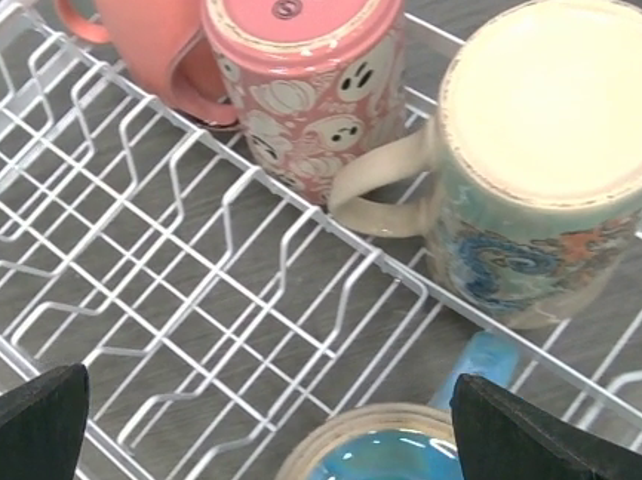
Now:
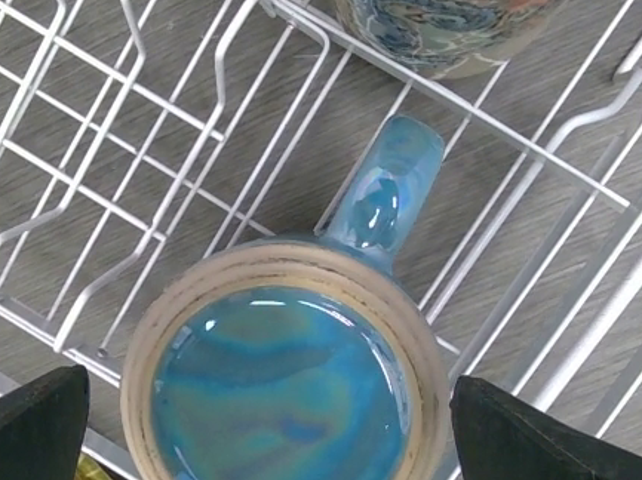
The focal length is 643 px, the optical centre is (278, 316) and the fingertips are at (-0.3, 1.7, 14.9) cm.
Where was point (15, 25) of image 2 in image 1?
[192, 261]
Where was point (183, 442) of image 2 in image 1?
out of view
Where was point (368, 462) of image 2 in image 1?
out of view
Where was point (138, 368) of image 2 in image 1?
out of view
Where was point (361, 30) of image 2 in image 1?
[454, 282]
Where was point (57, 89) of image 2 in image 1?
[211, 307]
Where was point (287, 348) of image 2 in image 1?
out of view
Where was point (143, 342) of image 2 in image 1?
[289, 472]
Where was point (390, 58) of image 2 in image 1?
[475, 306]
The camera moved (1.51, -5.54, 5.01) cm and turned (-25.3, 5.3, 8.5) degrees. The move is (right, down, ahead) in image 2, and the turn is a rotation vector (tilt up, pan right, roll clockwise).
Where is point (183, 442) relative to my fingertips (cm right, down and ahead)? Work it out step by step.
In image 1: out of view, so can't triangulate
Estimated depth ≈ 15.9 cm
Right of the camera = (x - centre x) * depth / focal length = (183 - 278) * 15.9 / 643 = -2.3 cm
Down from the camera = (y - centre y) * depth / focal length = (442 - 316) * 15.9 / 643 = 3.1 cm
From the fingertips = (right, down, depth) - fingertips = (-2.3, 3.1, 15.9) - (-0.3, 1.7, 14.9) = (-2.0, 1.4, 1.0) cm
Between the fingers? maybe
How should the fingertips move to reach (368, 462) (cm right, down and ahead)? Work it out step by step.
In image 1: out of view, so can't triangulate
Estimated depth ≈ 15.4 cm
Right of the camera = (x - centre x) * depth / focal length = (368 - 278) * 15.4 / 643 = 2.2 cm
Down from the camera = (y - centre y) * depth / focal length = (462 - 316) * 15.4 / 643 = 3.5 cm
From the fingertips = (right, down, depth) - fingertips = (2.2, 3.5, 15.4) - (-0.3, 1.7, 14.9) = (2.5, 1.8, 0.5) cm
Between the fingers? maybe
